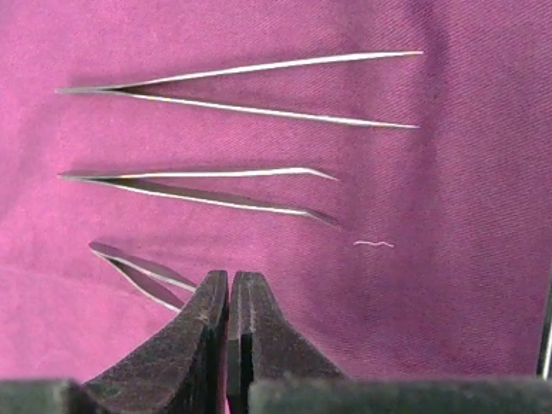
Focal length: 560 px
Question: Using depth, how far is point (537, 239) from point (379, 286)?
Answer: Approx. 4.3 cm

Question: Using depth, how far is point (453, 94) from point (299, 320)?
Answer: Approx. 8.3 cm

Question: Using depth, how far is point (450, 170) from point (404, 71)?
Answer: Approx. 2.7 cm

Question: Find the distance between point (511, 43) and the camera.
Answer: Approx. 12.5 cm

